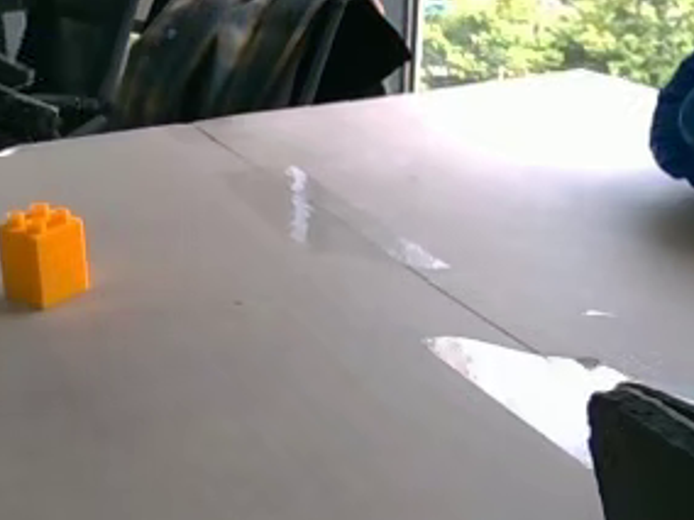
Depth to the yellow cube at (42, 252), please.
45.0 centimeters

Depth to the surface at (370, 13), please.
109.8 centimeters

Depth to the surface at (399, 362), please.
42.1 centimeters

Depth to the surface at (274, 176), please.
66.1 centimeters

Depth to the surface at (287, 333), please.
44.4 centimeters

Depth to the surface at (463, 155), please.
70.9 centimeters

